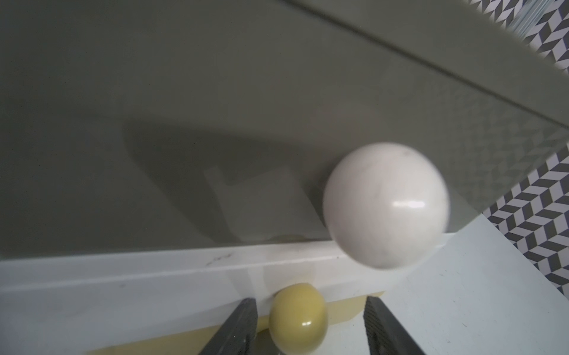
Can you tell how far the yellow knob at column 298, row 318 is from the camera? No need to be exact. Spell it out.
Four inches
